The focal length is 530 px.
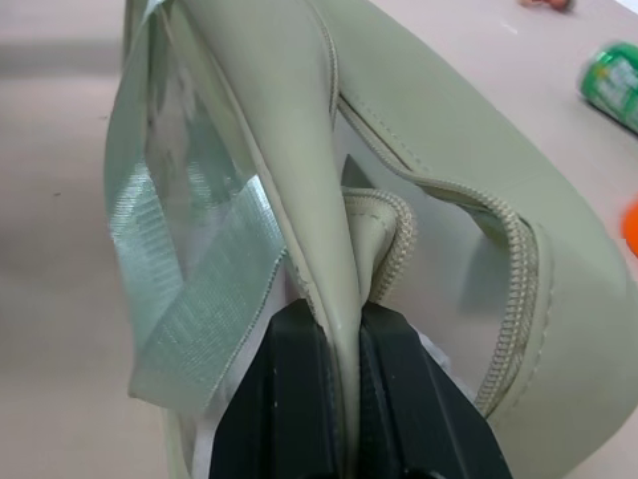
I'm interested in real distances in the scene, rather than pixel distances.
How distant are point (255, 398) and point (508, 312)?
4.5 centimetres

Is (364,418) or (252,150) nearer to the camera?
(364,418)

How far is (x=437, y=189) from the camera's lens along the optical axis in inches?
3.96

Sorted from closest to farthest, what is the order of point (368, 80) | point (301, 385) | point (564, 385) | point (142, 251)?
point (301, 385), point (564, 385), point (368, 80), point (142, 251)

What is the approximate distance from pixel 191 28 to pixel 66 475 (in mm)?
182

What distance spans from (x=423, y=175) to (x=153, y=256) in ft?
0.394

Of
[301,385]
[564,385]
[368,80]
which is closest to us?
[301,385]

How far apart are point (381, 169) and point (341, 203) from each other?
2.3 cm

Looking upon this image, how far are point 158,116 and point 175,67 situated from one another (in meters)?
0.023

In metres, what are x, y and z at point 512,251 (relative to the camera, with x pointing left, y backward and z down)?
(-0.032, -0.091, 0.002)

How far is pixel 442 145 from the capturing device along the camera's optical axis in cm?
11.4

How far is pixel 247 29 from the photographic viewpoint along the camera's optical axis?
11.2cm

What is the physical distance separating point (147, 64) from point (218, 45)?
8.8cm

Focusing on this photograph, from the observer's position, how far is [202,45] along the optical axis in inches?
4.70

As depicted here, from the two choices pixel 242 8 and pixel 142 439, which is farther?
pixel 142 439

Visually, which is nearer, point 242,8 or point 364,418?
point 364,418

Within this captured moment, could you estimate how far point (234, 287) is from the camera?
104 mm

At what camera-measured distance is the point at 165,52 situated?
17.9 cm

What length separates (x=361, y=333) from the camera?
79mm

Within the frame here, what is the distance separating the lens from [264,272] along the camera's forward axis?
0.314 ft

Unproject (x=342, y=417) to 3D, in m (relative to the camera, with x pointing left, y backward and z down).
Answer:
(-0.003, -0.075, 0.026)

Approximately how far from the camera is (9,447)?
20.7 centimetres

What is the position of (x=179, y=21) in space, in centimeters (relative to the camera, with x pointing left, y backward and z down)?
(3.5, -13.1, -5.5)
